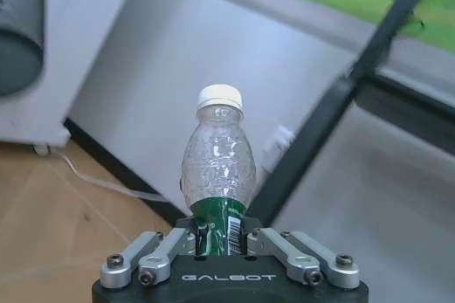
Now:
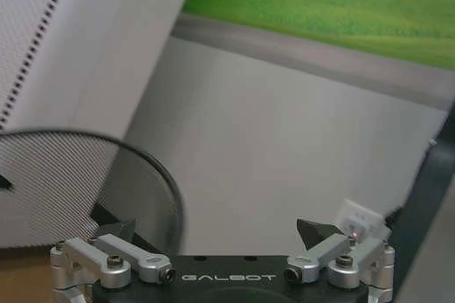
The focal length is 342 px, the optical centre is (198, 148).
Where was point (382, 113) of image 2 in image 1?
[318, 56]
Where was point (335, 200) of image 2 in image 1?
[271, 126]
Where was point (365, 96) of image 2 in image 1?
[307, 40]
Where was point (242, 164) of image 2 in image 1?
[199, 91]
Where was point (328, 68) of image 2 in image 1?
[281, 13]
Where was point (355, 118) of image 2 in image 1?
[296, 58]
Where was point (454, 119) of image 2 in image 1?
[361, 62]
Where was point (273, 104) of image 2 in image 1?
[232, 40]
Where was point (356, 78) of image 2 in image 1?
[303, 23]
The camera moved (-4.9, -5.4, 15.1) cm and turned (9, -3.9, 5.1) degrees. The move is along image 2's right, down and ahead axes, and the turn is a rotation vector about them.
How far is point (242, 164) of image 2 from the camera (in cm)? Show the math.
Same point in image 1: (199, 91)
Lens distortion: small
With the camera's turn undone = (199, 91) rotated by (-9, 3.9, -5.1) degrees = (220, 144)
Shift in x = 220 − 242 = -22 px
Pixels from centre = 220 − 198 = 22 px
Depth = (focal length × move right − pixels from centre × move ahead) ÷ shift = (342 × (-4.9) − 22 × 15.1) ÷ (-22) = (-1675.8 − 332.2) ÷ (-22) = -2008 ÷ (-22) = 91.3 cm
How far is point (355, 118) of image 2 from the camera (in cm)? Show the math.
Same point in image 1: (296, 58)
Lens distortion: small
With the camera's turn undone = (296, 58) rotated by (-9, 3.9, -5.1) degrees = (312, 103)
Shift in x = 312 − 355 = -43 px
Pixels from centre = 312 − 198 = 114 px
Depth = (focal length × move right − pixels from centre × move ahead) ÷ shift = (342 × (-4.9) − 114 × 15.1) ÷ (-43) = (-1675.8 − 1721.4) ÷ (-43) = -3397.2 ÷ (-43) = 79.0 cm
